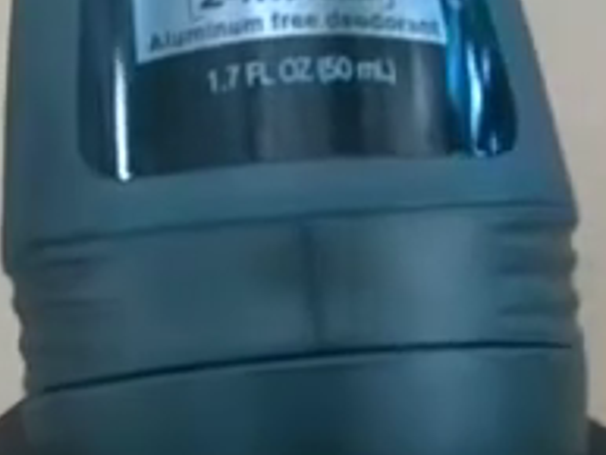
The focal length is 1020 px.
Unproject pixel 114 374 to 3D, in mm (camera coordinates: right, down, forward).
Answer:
(-13, 10, 71)

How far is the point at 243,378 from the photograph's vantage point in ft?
0.225

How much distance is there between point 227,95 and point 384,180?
0.013 meters

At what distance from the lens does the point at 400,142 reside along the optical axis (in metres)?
0.074

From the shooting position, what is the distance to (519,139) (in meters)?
0.080

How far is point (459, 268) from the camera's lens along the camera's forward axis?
73 mm

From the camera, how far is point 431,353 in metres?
0.071

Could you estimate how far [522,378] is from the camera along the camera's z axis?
2.94 inches

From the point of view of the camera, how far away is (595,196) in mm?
176

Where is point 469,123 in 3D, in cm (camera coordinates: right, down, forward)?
(1.2, -0.8, 7.7)

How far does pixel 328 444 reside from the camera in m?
0.068

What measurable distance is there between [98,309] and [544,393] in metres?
0.033

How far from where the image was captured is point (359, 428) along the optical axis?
0.226 ft

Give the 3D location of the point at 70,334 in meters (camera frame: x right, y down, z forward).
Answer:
(-0.017, 0.008, 0.073)
